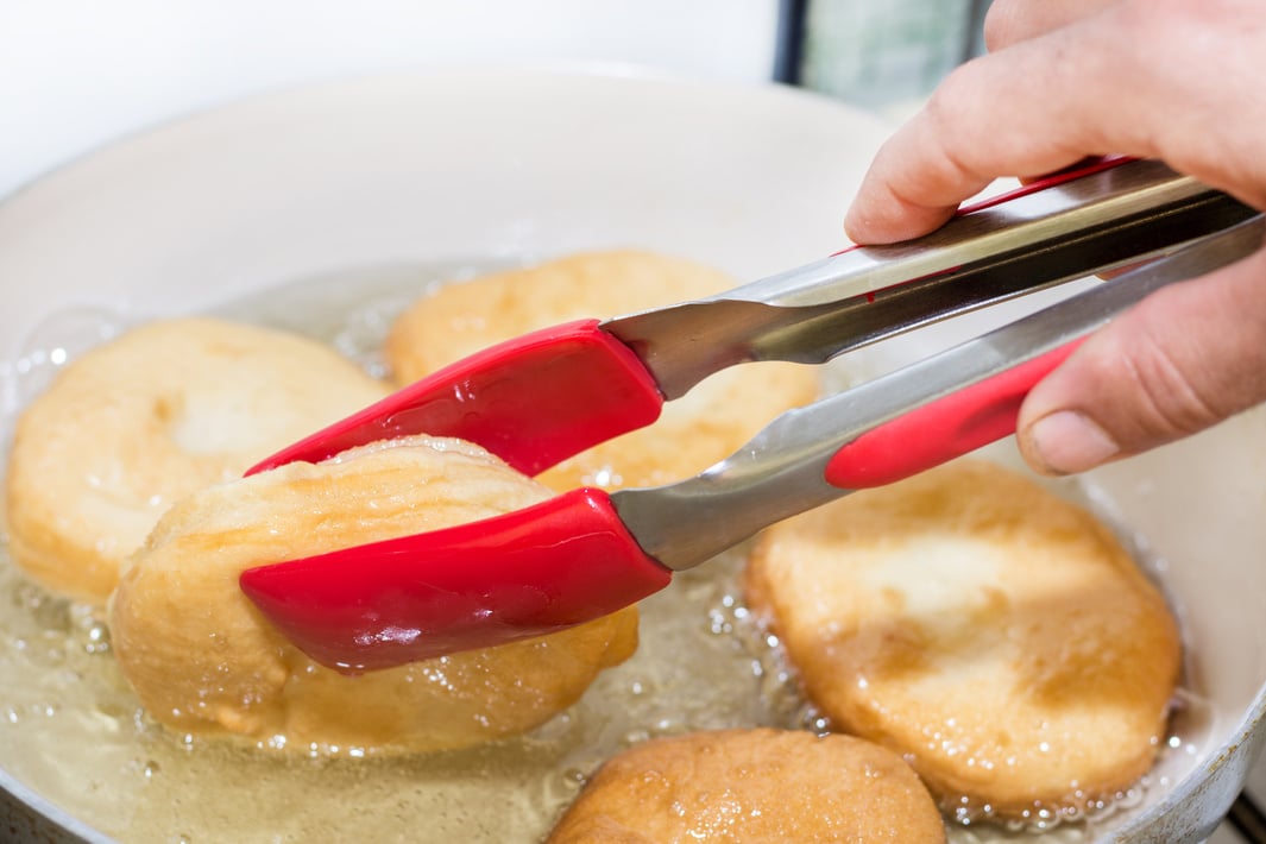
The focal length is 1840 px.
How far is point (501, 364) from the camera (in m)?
0.327
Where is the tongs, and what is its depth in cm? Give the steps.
Pixel: (773, 465)
Edge pixels: (271, 616), (1228, 199)
Apparent size = sqrt((1228 - 271)^2 + (616 - 199)^2) = 1044 px
Physical size: about 17.7 cm
Distance = focal length * physical size / apparent size = 1840 * 17.7 / 1044 = 31.2 cm
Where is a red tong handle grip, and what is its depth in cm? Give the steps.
Pixel: (942, 427)
Edge pixels: (829, 483), (1084, 338)
Apparent size = sqrt((1084 - 829)^2 + (483 - 338)^2) = 293 px
Physical size: about 4.8 cm
Distance = focal length * physical size / apparent size = 1840 * 4.8 / 293 = 30.1 cm
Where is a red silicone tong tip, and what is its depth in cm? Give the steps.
Pixel: (460, 584)
Edge pixels: (270, 617), (665, 568)
Apparent size = sqrt((665 - 270)^2 + (617 - 568)^2) = 398 px
Physical size: about 6.8 cm
Distance = focal length * physical size / apparent size = 1840 * 6.8 / 398 = 31.4 cm
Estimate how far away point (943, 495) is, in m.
0.396
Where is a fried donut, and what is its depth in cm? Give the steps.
Pixel: (293, 691)
Edge pixels: (114, 600), (635, 627)
Apparent size = sqrt((635 - 114)^2 + (627 - 600)^2) = 522 px
Physical size: about 9.4 cm
Distance = focal length * physical size / apparent size = 1840 * 9.4 / 522 = 33.1 cm
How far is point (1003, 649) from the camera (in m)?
0.364
